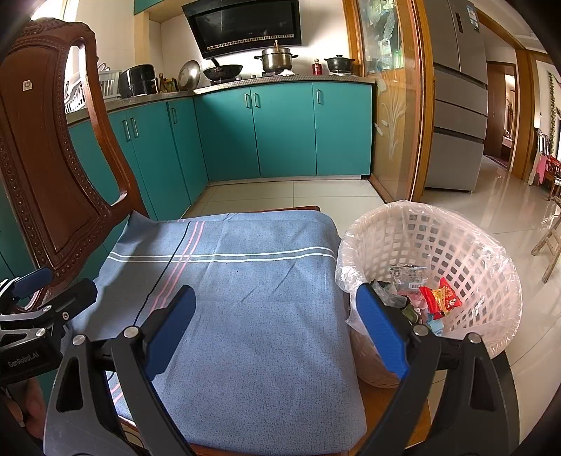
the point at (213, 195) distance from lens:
150cm
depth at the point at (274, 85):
119cm
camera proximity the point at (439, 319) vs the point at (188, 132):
the point at (439, 319)
